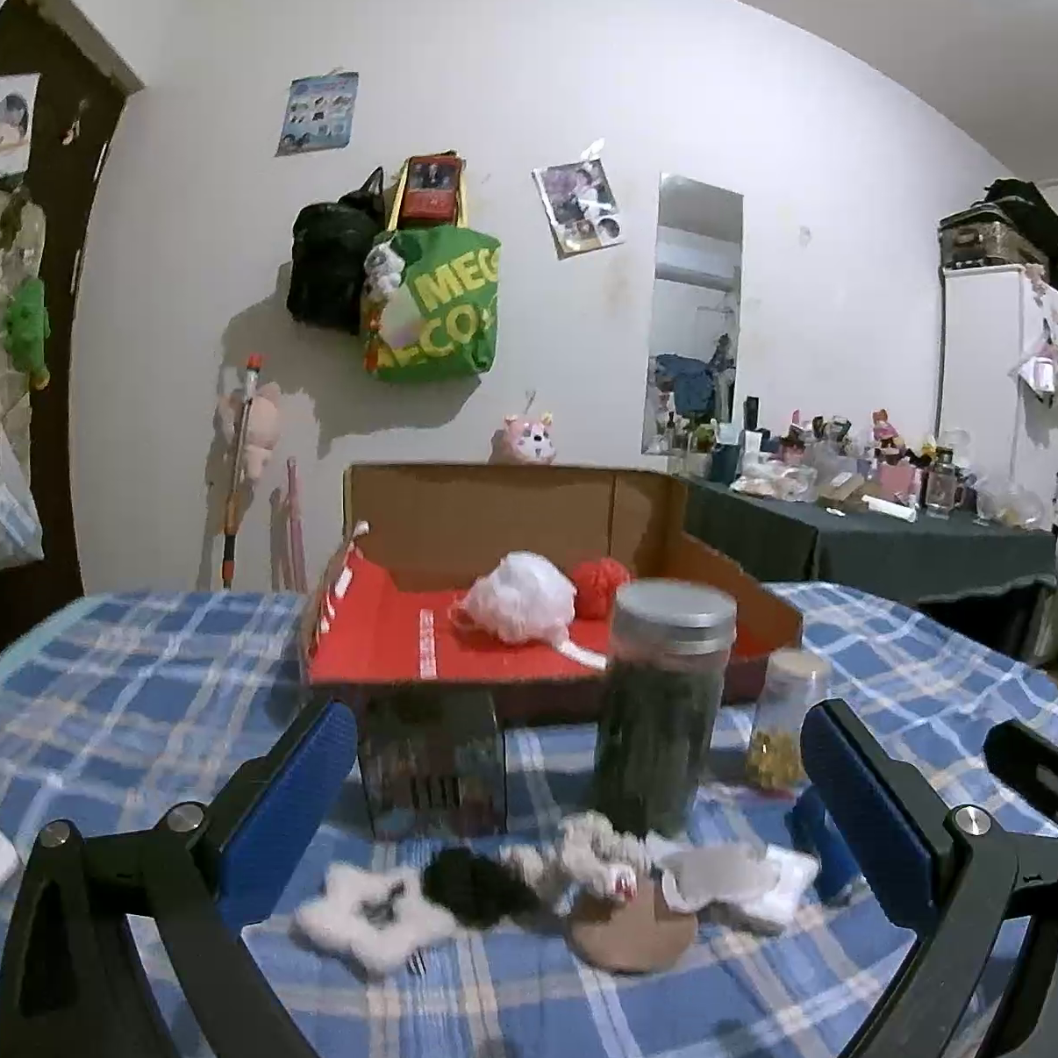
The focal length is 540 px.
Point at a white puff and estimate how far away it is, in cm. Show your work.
Pixel: (524, 596)
Edges: (528, 642), (552, 562)
Size in pixels = sqrt((552 - 528)^2 + (642 - 562)^2) = 84 px
Physical size: about 7.0 cm
Depth = focal length * physical size / size in pixels = 540 * 7.0 / 84 = 45.0 cm
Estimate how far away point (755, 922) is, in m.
0.184
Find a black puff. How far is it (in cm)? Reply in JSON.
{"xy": [475, 883], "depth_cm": 18.7}
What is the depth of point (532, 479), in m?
0.562
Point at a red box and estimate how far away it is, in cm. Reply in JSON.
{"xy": [511, 655], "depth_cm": 43.1}
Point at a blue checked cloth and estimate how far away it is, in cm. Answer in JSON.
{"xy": [142, 690], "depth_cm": 29.8}
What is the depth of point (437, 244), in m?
1.084
